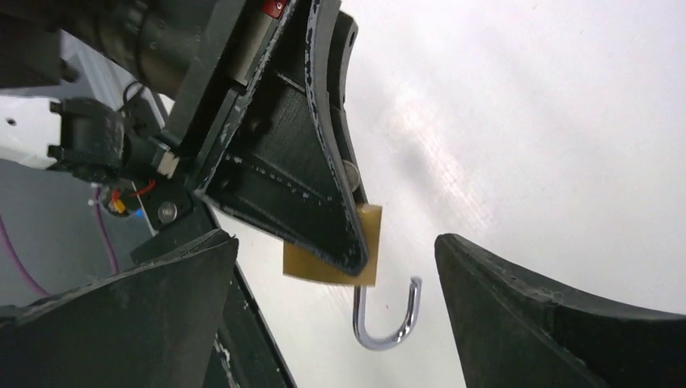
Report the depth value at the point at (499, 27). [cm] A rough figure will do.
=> Close to 40cm.
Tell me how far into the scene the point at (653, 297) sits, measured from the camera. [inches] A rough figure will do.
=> The point at (653, 297) sits about 13in away.
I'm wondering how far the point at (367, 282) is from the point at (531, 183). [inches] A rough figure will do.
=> I'd say 11in.
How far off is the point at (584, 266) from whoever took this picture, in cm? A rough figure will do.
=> It's roughly 36cm from the lens.
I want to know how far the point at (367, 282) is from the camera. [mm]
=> The point at (367, 282) sits about 169mm away.
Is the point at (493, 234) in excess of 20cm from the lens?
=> Yes
